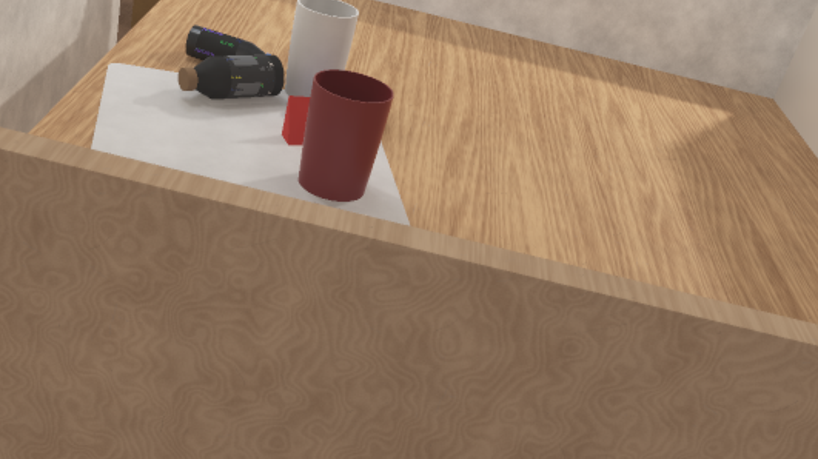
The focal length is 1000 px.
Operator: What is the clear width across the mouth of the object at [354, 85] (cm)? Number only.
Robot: 9.0
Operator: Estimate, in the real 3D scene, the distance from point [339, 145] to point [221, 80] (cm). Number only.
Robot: 26.9
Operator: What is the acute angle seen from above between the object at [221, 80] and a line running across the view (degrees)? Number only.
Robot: 39
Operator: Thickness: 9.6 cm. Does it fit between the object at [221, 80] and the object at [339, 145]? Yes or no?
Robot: yes
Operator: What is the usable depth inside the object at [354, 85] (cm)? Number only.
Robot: 12.3
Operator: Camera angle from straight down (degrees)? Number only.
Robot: 63
